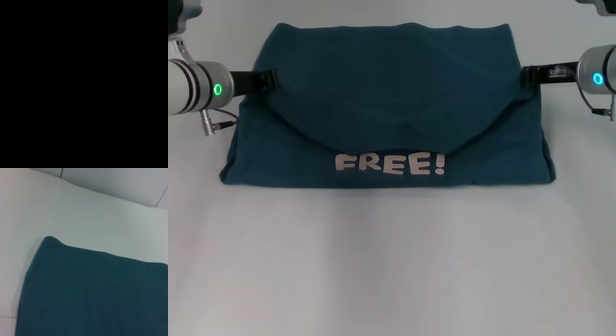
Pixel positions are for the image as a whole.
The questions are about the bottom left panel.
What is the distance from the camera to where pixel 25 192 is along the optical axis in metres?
0.58

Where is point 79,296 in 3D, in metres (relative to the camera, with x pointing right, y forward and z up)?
(-0.007, 0.354, -0.074)

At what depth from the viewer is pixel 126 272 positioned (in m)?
0.45

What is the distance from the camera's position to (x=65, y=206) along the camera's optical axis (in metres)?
0.60

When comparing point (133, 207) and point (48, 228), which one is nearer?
point (48, 228)

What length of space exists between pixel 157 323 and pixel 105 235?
25.0 centimetres

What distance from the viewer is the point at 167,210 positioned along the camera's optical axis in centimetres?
87.9

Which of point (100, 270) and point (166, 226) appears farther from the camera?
point (166, 226)

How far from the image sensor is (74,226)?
531 mm

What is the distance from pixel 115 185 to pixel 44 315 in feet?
1.99

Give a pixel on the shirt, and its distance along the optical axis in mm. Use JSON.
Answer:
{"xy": [101, 294], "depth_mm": 377}

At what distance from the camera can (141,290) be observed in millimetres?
427

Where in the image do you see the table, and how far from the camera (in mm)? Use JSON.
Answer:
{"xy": [108, 197], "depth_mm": 770}

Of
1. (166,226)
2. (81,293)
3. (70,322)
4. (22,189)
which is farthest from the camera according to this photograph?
(166,226)

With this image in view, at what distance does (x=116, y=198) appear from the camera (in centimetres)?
79.7

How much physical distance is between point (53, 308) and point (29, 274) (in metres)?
0.07

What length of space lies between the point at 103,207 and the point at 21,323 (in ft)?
1.62

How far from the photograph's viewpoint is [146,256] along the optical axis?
0.54 m

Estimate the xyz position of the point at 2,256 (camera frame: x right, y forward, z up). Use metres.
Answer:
(-0.141, 0.364, -0.008)
